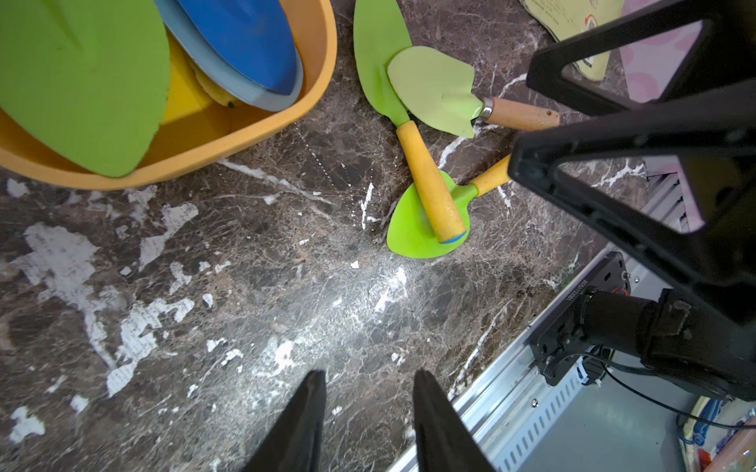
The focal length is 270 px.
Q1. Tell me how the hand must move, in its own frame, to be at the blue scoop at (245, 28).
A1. 2.8 in to the left, 4.7 in up, 4.8 in forward

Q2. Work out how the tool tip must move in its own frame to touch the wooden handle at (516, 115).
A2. 5.7 in to the right, 2.7 in up, 8.7 in forward

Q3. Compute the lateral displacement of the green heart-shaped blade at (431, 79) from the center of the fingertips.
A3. 2.2 in to the right

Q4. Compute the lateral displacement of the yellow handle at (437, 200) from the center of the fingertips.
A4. 2.2 in to the right

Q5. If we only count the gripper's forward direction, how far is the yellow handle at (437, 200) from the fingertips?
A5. 5.7 in

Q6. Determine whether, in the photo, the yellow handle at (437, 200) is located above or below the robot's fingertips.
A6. above

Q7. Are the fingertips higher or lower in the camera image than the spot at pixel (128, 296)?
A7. lower

